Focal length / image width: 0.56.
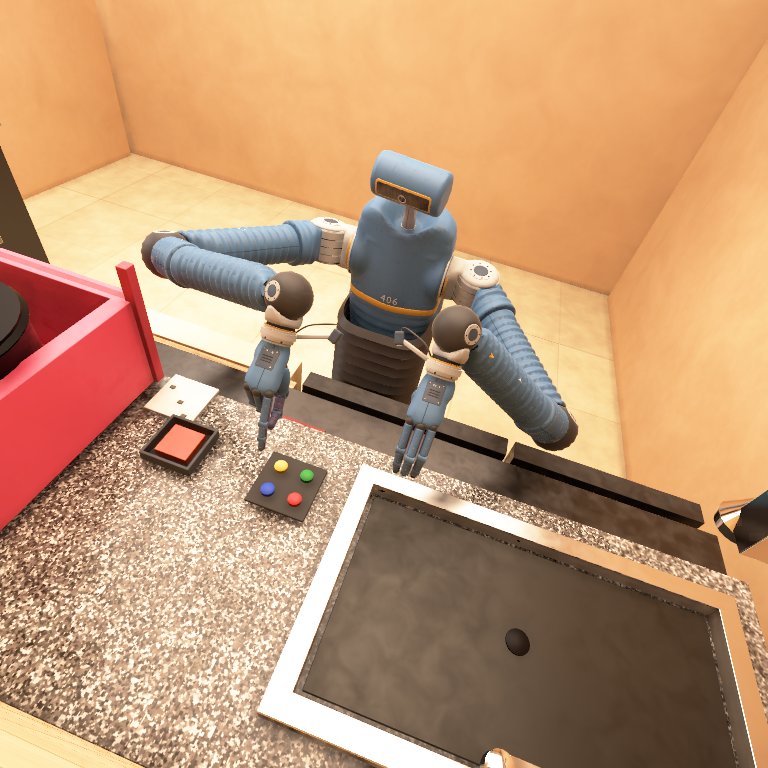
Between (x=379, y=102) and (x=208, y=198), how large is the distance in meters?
1.595

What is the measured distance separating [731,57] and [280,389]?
3.328 m

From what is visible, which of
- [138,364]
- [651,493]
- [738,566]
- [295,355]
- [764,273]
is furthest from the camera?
[295,355]

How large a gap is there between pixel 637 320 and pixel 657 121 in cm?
125.5

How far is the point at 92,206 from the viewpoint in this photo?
10.982ft

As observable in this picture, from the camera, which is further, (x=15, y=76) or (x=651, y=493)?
(x=15, y=76)

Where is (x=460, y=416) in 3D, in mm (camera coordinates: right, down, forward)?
(420, 178, 2445)

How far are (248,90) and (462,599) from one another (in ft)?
12.803

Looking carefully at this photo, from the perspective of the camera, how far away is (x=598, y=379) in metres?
2.861

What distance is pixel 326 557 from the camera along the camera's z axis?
2.696ft

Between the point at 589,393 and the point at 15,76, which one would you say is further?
the point at 15,76

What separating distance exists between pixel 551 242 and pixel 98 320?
11.089 feet

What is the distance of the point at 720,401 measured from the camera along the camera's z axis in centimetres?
178.6

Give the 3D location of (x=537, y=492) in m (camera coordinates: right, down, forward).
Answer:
(0.380, 0.268, 1.101)

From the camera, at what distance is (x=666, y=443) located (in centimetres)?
206.5

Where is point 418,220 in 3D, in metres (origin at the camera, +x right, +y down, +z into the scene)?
(0.104, -0.495, 1.348)

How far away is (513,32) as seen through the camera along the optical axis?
274.0 centimetres

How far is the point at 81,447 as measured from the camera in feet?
2.963

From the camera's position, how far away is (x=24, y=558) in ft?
2.537

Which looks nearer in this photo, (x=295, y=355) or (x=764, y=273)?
(x=764, y=273)

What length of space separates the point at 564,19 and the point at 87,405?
326.1 centimetres

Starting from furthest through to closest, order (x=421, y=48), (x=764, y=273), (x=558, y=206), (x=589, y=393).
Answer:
(x=558, y=206)
(x=421, y=48)
(x=589, y=393)
(x=764, y=273)

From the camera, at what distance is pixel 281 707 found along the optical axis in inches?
25.89
